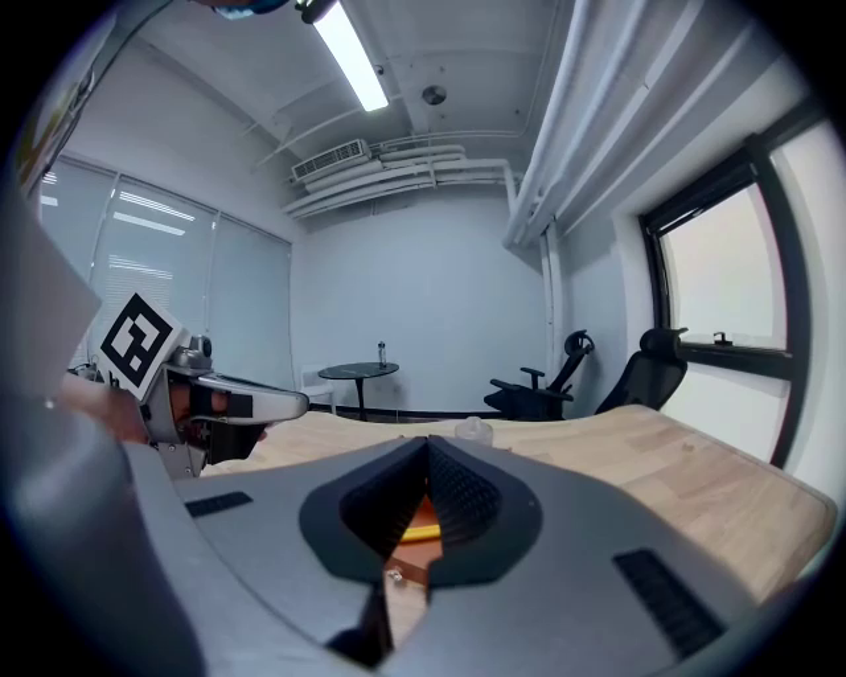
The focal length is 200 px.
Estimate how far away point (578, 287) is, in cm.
145.1
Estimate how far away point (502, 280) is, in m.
2.01
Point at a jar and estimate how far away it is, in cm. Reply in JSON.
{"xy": [475, 430], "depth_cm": 31.4}
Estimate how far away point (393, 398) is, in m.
2.29
